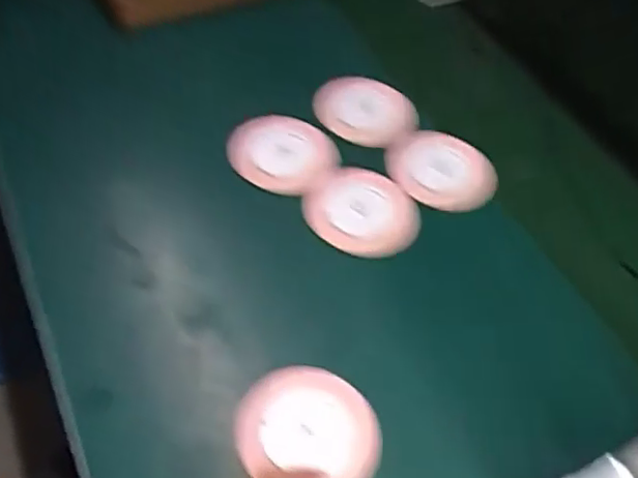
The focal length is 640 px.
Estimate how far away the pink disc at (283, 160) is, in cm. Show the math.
Opposite edges: (227, 155), (339, 155)
Actual span ≈ 11.7 cm
Span in pixels = 339 - 227 = 112 px
Distance = focal length × actual span / span in pixels = 640 × 11.7 / 112 = 66.9 cm
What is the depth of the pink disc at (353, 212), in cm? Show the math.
Opposite edges: (302, 212), (419, 212)
Actual span ≈ 11.5 cm
Span in pixels = 419 - 302 = 117 px
Distance = focal length × actual span / span in pixels = 640 × 11.5 / 117 = 62.9 cm
